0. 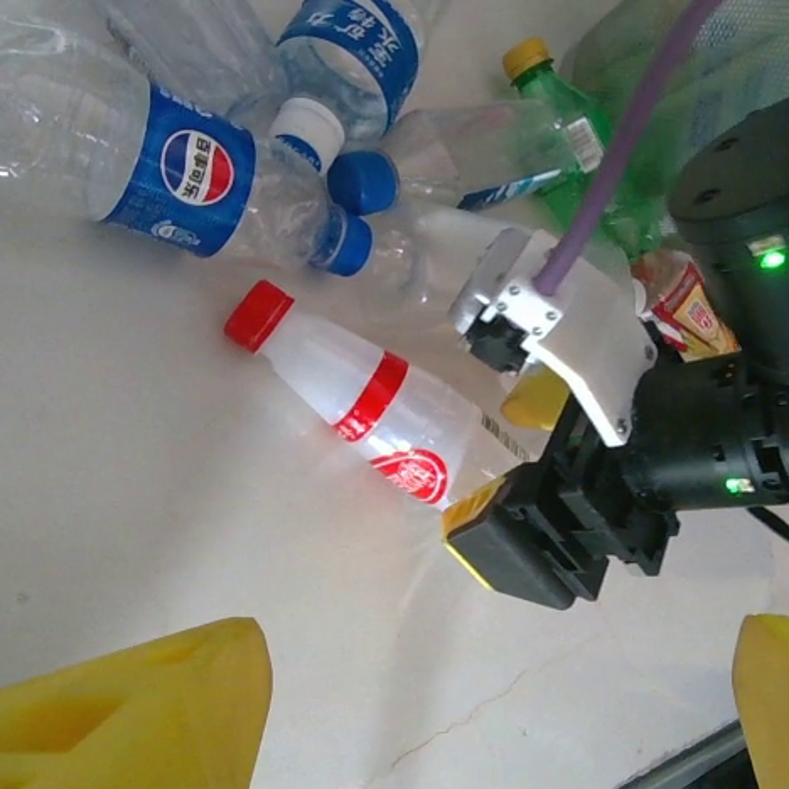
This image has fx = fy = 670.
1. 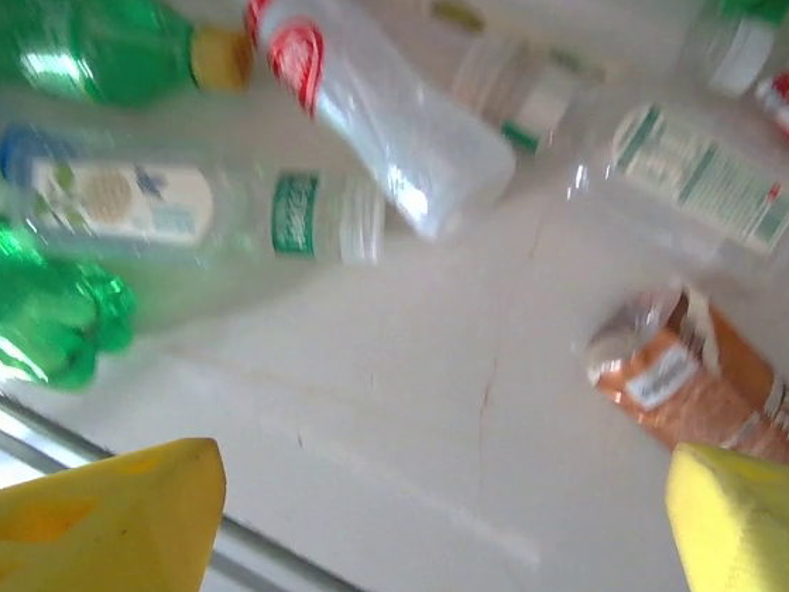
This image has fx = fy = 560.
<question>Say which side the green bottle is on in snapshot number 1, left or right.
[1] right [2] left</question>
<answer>[2]</answer>
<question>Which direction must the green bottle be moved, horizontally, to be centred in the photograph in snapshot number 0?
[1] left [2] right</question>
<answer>[1]</answer>
